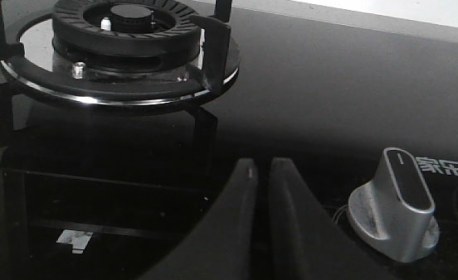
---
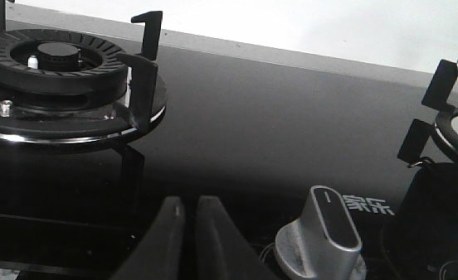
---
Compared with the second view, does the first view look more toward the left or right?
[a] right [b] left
b
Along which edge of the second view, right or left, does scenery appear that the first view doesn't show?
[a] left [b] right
b
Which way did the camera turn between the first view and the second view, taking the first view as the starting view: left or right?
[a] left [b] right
b
